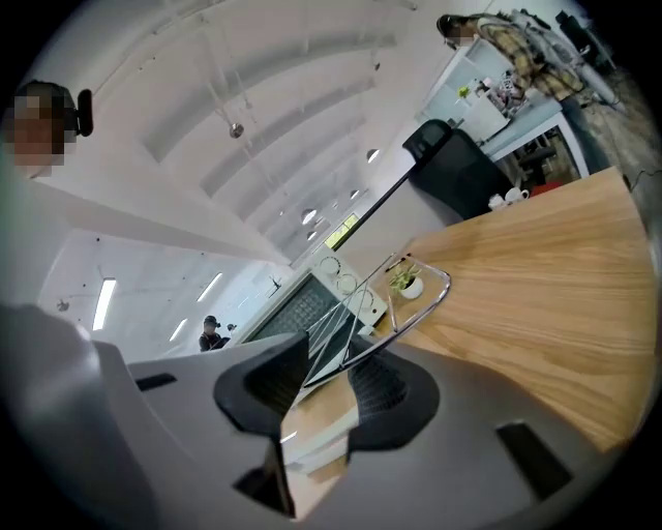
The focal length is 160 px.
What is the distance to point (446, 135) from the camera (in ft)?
2.113

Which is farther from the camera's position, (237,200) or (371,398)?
(237,200)

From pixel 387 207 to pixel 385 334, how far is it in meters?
0.624

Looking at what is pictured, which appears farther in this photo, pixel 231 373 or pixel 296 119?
pixel 296 119

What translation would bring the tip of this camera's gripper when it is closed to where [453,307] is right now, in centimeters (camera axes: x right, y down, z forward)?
(24.2, 4.3, 13.9)

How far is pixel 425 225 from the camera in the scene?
76.6 cm

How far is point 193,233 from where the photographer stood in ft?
4.276

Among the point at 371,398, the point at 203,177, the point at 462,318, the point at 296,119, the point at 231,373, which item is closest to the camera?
the point at 231,373

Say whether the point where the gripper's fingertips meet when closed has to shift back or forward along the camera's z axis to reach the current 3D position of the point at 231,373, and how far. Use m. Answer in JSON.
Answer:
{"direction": "back", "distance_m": 0.057}

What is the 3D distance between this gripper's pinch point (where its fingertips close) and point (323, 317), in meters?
0.527

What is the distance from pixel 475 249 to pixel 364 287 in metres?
0.296

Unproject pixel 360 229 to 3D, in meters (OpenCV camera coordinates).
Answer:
(0.144, -0.137, 0.735)

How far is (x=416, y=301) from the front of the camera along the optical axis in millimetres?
360

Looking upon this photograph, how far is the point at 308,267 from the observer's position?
387mm

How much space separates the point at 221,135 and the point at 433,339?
3.425 metres

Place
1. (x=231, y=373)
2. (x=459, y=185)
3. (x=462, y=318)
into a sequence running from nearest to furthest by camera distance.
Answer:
1. (x=231, y=373)
2. (x=462, y=318)
3. (x=459, y=185)

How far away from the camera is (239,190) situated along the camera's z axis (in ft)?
10.432

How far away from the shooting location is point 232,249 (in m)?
2.238

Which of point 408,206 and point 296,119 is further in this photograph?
point 296,119

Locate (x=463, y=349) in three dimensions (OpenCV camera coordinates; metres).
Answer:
(0.198, 0.136, 0.169)

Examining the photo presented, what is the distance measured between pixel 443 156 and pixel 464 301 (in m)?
0.886

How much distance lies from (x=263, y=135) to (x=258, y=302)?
180.12 inches

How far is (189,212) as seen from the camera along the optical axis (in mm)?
1478

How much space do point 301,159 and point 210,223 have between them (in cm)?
314.8

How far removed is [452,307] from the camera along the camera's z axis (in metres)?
0.249

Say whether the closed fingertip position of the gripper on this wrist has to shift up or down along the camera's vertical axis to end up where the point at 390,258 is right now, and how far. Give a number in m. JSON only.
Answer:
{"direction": "up", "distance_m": 0.050}

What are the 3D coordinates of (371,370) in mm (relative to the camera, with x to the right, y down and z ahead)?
(23, 63, 75)
